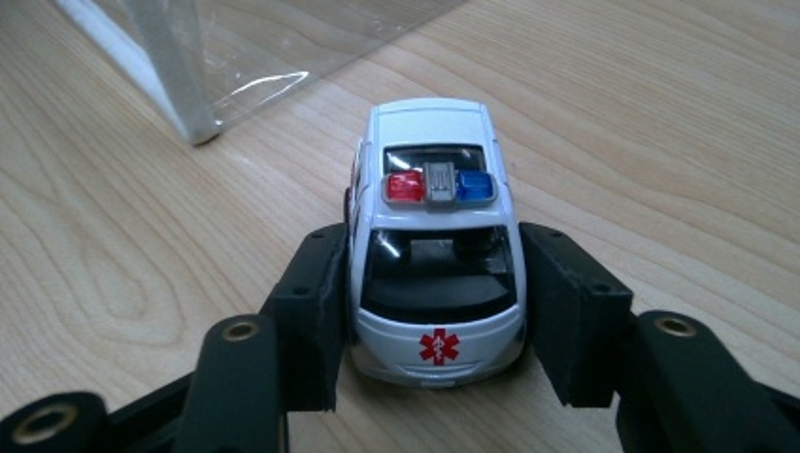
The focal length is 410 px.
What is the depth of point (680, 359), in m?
0.06
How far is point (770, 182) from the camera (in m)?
0.13
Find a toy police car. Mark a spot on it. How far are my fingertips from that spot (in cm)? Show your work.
Where the fingertips would meet: pixel (431, 250), depth: about 11.2 cm
Toy police car: pixel (436, 261), depth: about 8.0 cm
Ahead = object depth - fingertip depth = 8.0 - 11.2 = -3.2 cm
Right of the fingertips: about -0.2 cm
Down from the fingertips: about 0.0 cm
Straight-line distance = sqrt(ahead^2 + right^2 + down^2) = sqrt((-3.2)^2 + (-0.2)^2 + 0.0^2) = 3.2 cm
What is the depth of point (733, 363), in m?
0.06
